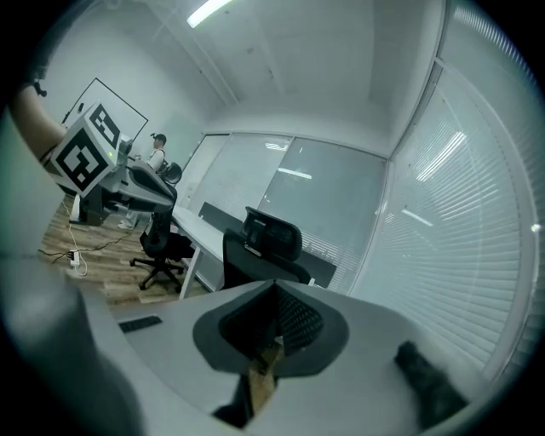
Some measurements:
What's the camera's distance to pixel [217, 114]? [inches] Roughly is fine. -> 105in
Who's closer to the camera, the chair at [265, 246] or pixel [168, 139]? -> the chair at [265, 246]
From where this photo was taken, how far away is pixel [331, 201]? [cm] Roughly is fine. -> 130cm
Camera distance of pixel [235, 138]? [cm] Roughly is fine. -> 210cm
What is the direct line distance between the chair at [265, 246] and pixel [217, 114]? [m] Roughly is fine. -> 3.80m
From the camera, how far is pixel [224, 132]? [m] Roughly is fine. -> 2.25m
